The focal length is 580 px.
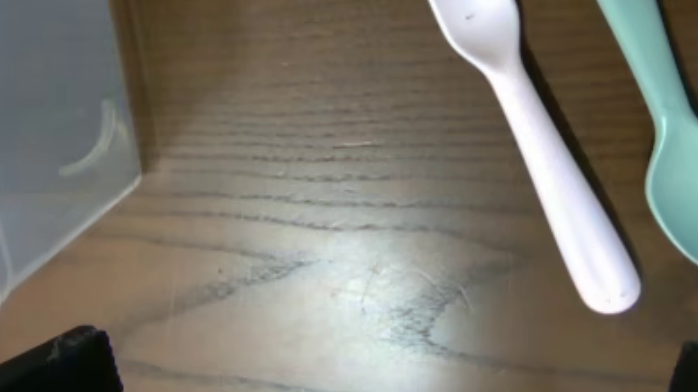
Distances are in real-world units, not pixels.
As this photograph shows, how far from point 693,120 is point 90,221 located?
22.9cm

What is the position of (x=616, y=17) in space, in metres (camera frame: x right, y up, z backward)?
(0.086, 0.057, -0.178)

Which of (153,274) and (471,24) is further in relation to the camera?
(153,274)

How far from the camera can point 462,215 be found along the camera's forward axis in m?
0.218

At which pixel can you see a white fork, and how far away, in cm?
(523, 119), 19.6 cm

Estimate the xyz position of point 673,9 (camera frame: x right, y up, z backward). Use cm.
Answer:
(10.6, 6.1, -18.0)

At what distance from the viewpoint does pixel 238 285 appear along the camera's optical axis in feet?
0.809

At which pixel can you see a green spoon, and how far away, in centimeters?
(659, 63), 18.0 centimeters

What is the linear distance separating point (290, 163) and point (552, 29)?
0.348ft

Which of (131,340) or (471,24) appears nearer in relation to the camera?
(471,24)

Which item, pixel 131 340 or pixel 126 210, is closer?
pixel 126 210

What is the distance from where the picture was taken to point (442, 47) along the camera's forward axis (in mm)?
198

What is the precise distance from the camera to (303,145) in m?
0.220

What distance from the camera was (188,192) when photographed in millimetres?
236

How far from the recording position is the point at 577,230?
8.09 inches

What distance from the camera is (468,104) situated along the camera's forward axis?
20.3 centimetres

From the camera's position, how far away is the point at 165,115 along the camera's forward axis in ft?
0.741

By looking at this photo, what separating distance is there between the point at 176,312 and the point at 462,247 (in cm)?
12.6

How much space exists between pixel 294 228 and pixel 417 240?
0.161ft
